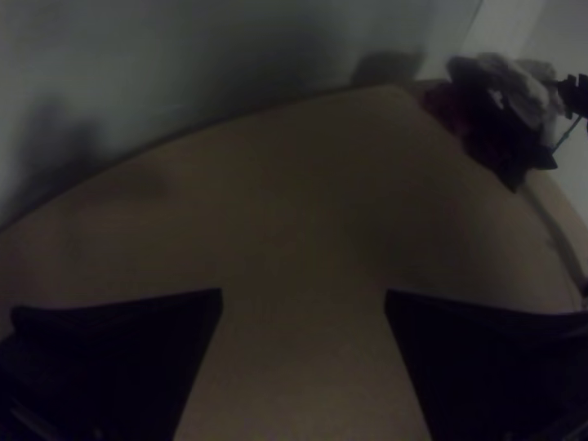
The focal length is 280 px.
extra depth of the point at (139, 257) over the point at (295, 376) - 0.04m
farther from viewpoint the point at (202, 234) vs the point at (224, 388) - the point at (202, 234)
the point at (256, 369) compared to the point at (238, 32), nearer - the point at (256, 369)
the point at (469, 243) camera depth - 0.35m
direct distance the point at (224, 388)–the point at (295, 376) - 0.07m
